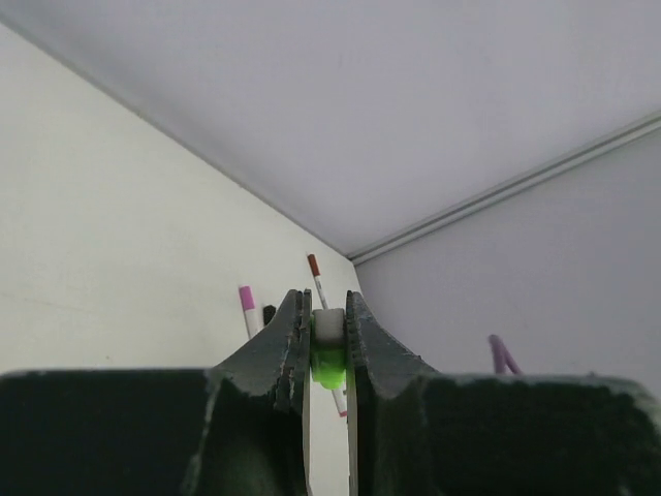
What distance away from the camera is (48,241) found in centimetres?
30.5

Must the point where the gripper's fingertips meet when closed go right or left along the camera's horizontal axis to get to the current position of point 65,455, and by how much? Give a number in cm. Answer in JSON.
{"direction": "left", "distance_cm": 2.0}

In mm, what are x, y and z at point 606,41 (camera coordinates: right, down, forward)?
(402, -306, 584)

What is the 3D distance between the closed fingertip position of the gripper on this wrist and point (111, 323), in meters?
0.250

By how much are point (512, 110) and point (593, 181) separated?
27.2 cm

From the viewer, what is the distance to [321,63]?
1.635 ft

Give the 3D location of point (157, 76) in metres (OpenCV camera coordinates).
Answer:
(-0.198, -0.199, 0.457)

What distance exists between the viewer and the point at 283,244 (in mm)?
664

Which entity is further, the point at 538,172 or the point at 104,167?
the point at 538,172

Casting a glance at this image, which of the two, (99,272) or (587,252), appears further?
(587,252)

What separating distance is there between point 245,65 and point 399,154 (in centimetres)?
31.2

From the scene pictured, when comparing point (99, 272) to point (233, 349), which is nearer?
point (99, 272)

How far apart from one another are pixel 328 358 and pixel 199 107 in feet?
1.536

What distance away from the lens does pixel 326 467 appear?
0.500m

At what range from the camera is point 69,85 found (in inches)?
15.49

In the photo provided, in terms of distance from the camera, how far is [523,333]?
77.0cm

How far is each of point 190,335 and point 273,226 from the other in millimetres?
293

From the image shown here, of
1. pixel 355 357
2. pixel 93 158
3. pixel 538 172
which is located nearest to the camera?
pixel 355 357

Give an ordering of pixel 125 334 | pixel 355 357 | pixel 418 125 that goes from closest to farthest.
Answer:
pixel 355 357
pixel 125 334
pixel 418 125

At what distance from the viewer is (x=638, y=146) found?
776mm

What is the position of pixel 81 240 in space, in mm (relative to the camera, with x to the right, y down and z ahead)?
(-206, -10, 331)

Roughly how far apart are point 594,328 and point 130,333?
748mm

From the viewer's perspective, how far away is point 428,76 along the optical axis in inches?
22.00

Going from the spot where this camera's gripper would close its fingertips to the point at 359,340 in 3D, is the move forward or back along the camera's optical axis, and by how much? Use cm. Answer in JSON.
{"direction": "back", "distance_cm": 5.3}

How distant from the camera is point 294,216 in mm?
749

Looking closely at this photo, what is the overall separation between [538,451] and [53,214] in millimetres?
375

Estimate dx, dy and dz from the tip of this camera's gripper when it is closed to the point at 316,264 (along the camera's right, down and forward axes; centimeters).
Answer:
(-2.6, 0.3, 57.3)
